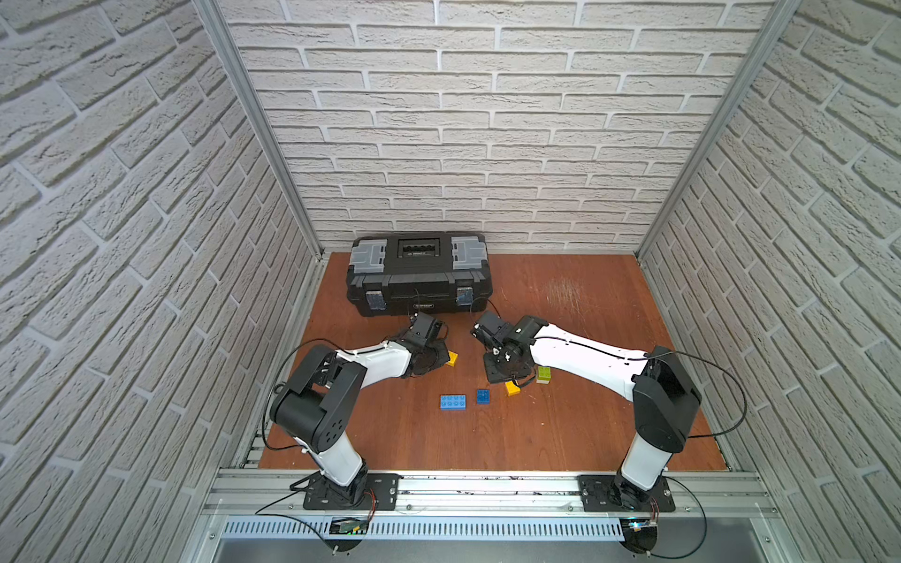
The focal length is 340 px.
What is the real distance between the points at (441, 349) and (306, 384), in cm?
41.9
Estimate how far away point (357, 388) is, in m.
0.492
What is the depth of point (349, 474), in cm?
62.7
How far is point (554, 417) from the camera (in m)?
0.866
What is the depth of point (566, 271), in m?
1.180
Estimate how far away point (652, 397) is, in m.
0.450
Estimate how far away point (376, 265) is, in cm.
95.2
